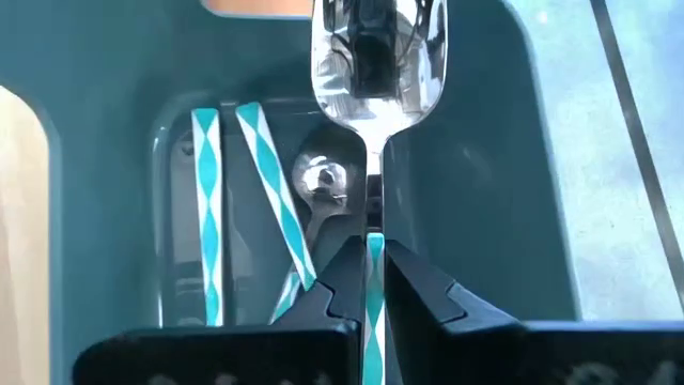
Tell me the distance from the viewpoint to point <571, 312>.
about 110 mm
checking depth order, point <288, 80> or the spoon at <374, 64> nearer the camera?
the spoon at <374, 64>
Tell me the distance from the camera to point <404, 249>.
about 94 mm
Work out how much farther point <351, 75> lies from the camera than point <423, 359> does.
about 39 mm
For the log: distance between the spoon at <374, 64> and point <404, 249>?
about 56 mm
For this image, determine the depth of point <228, 71>.
about 137 mm
